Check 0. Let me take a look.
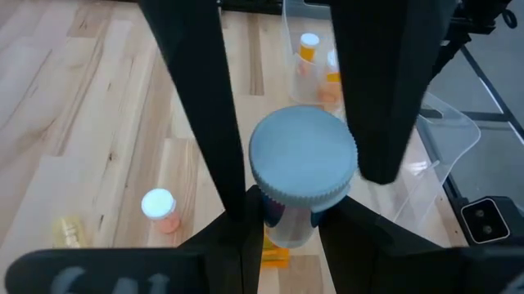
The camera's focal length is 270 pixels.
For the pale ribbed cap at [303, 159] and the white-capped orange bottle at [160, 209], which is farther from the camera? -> white-capped orange bottle
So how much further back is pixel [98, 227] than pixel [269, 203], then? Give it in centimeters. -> 19.7
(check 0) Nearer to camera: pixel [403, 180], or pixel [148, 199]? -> pixel [148, 199]
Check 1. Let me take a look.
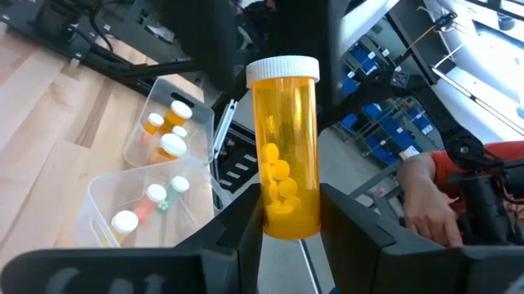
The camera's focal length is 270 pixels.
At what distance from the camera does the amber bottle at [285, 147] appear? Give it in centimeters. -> 9.7
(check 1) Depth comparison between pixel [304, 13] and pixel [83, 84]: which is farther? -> pixel [83, 84]
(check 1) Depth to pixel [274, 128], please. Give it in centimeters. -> 9.7
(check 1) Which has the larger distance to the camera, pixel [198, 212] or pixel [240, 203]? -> pixel [198, 212]
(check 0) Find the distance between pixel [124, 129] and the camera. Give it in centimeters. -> 33.6
